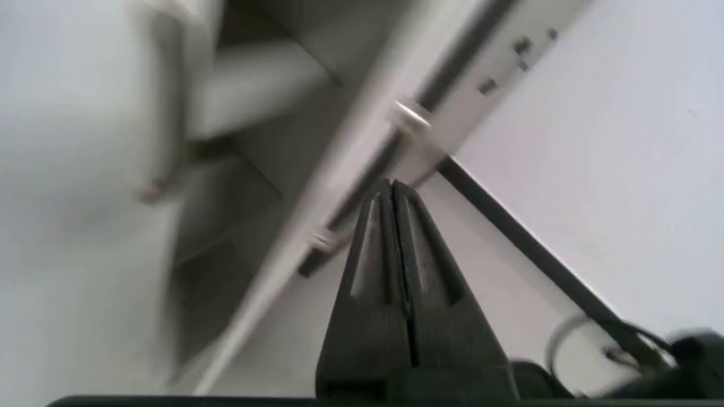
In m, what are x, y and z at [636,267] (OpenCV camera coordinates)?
(0.637, 0.135, 0.835)

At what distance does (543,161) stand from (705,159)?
0.926 feet

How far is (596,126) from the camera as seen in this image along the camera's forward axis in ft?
2.493

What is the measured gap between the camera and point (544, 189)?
879 millimetres

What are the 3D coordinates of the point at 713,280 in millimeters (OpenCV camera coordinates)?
(750, 153, 768)

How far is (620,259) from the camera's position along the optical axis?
84.7cm

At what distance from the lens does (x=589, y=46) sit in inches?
27.91

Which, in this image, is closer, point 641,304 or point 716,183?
point 716,183

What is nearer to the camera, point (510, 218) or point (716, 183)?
point (716, 183)

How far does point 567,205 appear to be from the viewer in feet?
2.833

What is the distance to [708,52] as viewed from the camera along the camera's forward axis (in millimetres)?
625

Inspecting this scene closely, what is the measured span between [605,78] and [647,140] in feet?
0.493

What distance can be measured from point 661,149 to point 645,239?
0.205 metres

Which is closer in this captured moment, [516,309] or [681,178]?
[681,178]

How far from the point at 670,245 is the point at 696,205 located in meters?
0.103

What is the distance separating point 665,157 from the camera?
2.353 feet

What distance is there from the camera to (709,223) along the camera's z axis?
2.390ft

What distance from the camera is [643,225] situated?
791 millimetres

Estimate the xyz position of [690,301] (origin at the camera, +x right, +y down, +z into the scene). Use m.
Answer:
(0.736, 0.206, 0.805)

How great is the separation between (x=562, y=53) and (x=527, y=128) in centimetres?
16.8

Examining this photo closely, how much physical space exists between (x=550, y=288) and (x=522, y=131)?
0.429 meters
